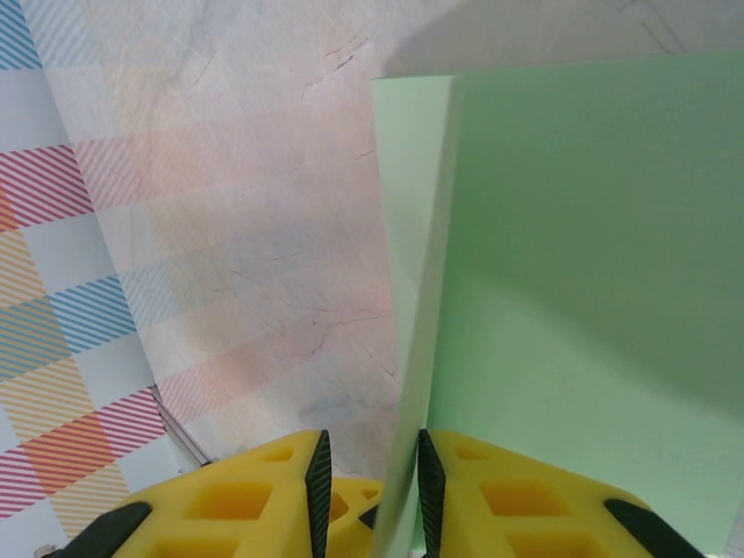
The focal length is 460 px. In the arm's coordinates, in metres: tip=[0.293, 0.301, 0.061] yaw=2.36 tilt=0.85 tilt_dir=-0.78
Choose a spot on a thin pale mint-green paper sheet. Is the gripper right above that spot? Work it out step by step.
Thin pale mint-green paper sheet: pixel (589, 348)
Spot straight below the gripper: (506, 360)
Gap right in the image ≈ 0.020 m
Gap up in the image ≈ 0.013 m
Image right, in the arm's axes = (cos(yaw), sin(yaw)) = (cos(2.36), sin(2.36)) = (-0.710, 0.704)
Image up, in the arm's axes = (-sin(yaw), cos(yaw)) = (-0.704, -0.710)
Move = gap right × image right + gap up × image up = 0.020 × (-0.710, 0.704) + 0.013 × (-0.704, -0.710) = (-0.023, 0.005) m
New position = tip + move = (0.293, 0.301) + (-0.023, 0.005) = (0.270, 0.306) m
Length of the move = √((-0.023)² + 0.005²) = 0.024 m
Lined up (within 0.02 m)? 0.024 ≥ 0.02, so no
